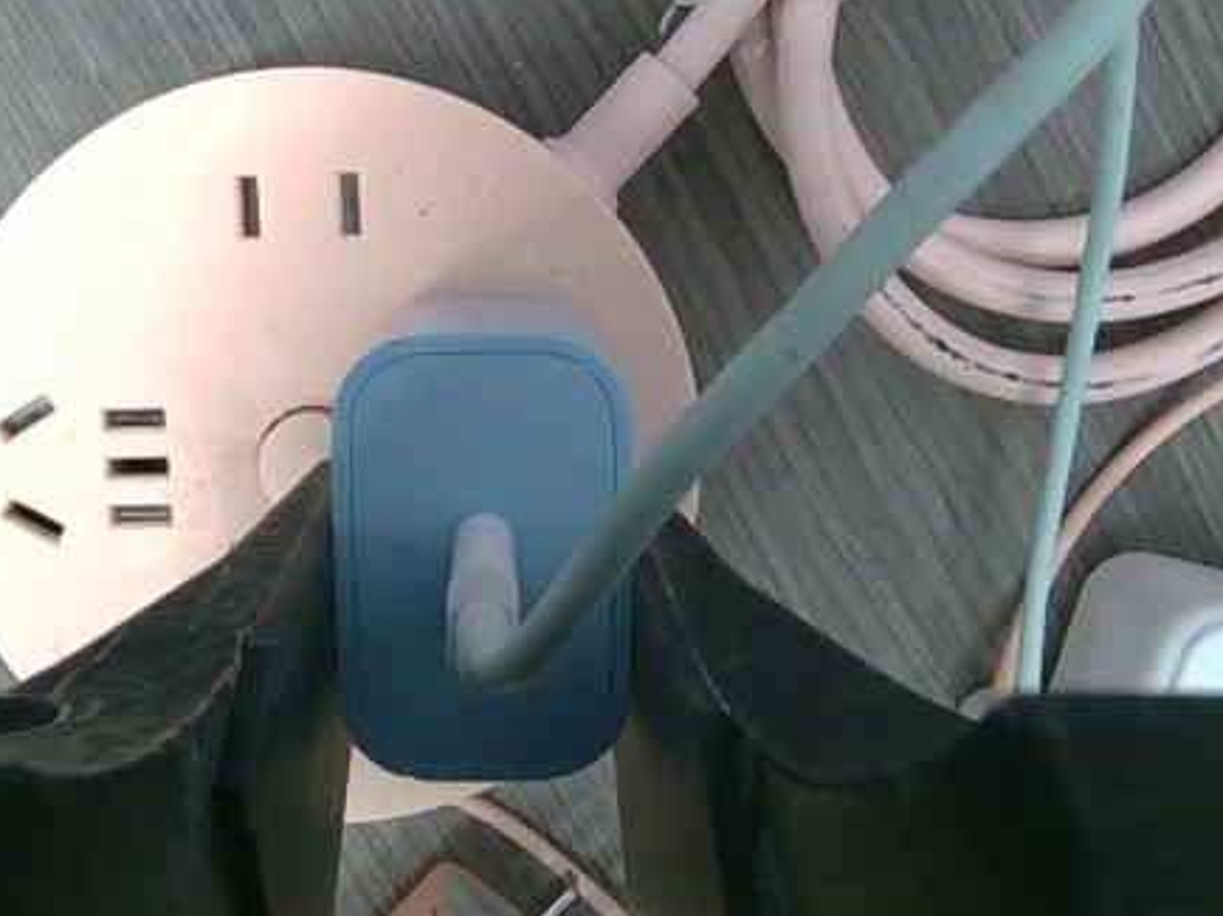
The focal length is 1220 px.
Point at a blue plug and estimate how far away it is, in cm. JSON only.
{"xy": [480, 426], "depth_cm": 11.3}
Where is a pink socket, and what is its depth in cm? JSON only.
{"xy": [156, 286], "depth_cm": 15.5}
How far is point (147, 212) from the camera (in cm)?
15.3
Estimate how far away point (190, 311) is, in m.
0.155
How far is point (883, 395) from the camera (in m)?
0.185
